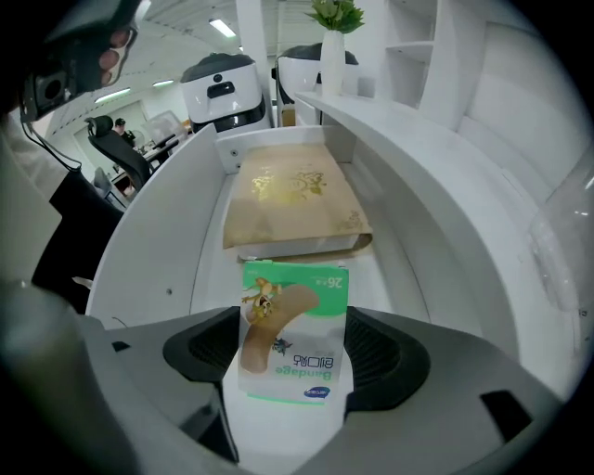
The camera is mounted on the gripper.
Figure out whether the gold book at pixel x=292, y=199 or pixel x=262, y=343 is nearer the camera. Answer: The closer one is pixel x=262, y=343.
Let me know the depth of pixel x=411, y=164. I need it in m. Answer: 0.061 m, roughly.
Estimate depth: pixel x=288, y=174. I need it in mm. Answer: Its depth is about 190 mm.
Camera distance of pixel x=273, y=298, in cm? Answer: The camera is 8.3 cm from pixel x=273, y=298.
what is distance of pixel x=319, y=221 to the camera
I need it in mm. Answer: Somewhere near 146 mm.
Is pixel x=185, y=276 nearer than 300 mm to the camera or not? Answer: yes
